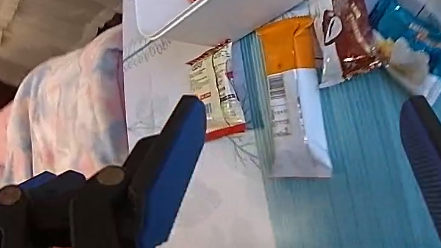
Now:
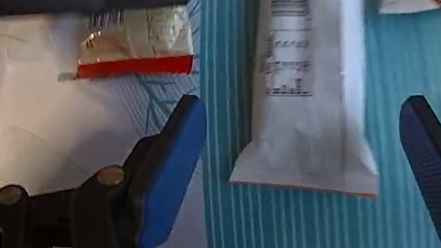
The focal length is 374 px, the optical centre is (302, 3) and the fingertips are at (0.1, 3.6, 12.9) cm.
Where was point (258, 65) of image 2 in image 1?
[271, 123]
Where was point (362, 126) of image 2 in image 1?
[325, 144]
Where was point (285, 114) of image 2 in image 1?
[283, 144]
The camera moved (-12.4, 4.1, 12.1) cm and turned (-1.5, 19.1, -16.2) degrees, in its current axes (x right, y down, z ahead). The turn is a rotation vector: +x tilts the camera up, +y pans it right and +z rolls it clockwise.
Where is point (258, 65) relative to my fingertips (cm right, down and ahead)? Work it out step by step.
In image 1: (271, 123)
Lens distortion: small
With the camera's turn undone = (271, 123) rotated by (1.5, -19.1, 16.2) degrees = (104, 91)
Disparity in x = 104 - 258 = -154 px
Pixels from centre = 104 - 302 = -198 px
Depth = (focal length * move right - pixels from centre * move ahead) / disparity = (374 * (-12.4) - (-198) * 12.1) / (-154) = (-4637.6 - (-2395.8)) / (-154) = -2241.8 / (-154) = 14.6 cm
Right of the camera = (x - centre x) * depth / focal length = (258 - 302) * 14.6 / 374 = -1.7 cm
Down from the camera = (y - centre y) * depth / focal length = (65 - 3) * 14.6 / 374 = 2.4 cm
Offset = (right, down, depth) - fingertips = (-1.7, 2.4, 14.6) - (0.1, 3.6, 12.9) = (-1.8, -1.2, 1.7) cm
Between the fingers? no
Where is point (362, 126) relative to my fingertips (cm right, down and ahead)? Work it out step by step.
In image 1: (325, 144)
Lens distortion: small
With the camera's turn undone = (325, 144) rotated by (1.5, -19.1, 16.2) degrees = (158, 123)
Disparity in x = 158 - 362 = -204 px
Pixels from centre = 158 - 302 = -144 px
Depth = (focal length * move right - pixels from centre * move ahead) / disparity = (374 * (-12.4) - (-144) * 12.1) / (-204) = (-4637.6 - (-1742.4)) / (-204) = -2895.2 / (-204) = 14.2 cm
Right of the camera ≈ 2.4 cm
Down from the camera ≈ 4.9 cm
Offset = (right, down, depth) - fingertips = (2.4, 4.9, 14.2) - (0.1, 3.6, 12.9) = (2.3, 1.3, 1.3) cm
Between the fingers? maybe
